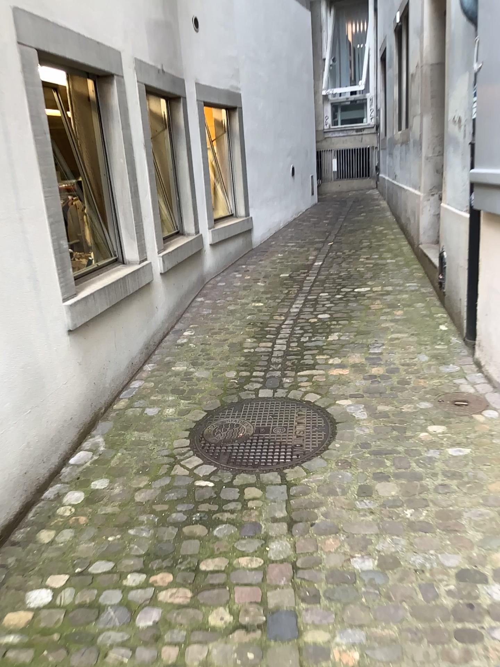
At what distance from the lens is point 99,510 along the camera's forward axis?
2354 mm

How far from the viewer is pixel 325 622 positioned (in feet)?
5.68

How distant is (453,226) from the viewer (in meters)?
3.56

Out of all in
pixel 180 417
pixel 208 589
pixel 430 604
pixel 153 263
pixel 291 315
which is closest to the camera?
pixel 430 604

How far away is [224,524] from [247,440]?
0.63m

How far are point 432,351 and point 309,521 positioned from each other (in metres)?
1.77

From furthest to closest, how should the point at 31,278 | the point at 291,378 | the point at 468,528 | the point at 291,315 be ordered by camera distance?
the point at 291,315
the point at 291,378
the point at 31,278
the point at 468,528

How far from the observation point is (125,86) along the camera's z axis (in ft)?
11.9

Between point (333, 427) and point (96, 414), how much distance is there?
132cm

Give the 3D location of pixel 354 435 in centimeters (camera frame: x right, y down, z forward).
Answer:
(52, 54, 273)

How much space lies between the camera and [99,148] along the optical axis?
3555 millimetres

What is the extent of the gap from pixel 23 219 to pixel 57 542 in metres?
1.35

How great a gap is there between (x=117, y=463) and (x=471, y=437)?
1.68 meters

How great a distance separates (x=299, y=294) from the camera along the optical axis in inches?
193

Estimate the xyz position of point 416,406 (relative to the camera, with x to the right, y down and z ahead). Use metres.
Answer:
(0.88, 0.42, 2.92)

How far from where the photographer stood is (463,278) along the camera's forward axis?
3426 millimetres

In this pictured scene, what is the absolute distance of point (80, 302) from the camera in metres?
2.93

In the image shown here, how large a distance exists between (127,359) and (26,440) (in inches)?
48.5

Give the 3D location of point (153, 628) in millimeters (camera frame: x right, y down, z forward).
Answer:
(-306, 969, 1783)

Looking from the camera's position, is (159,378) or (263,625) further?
(159,378)

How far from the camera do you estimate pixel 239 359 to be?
3721 mm

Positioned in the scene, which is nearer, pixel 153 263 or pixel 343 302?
pixel 153 263

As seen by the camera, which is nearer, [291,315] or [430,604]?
[430,604]
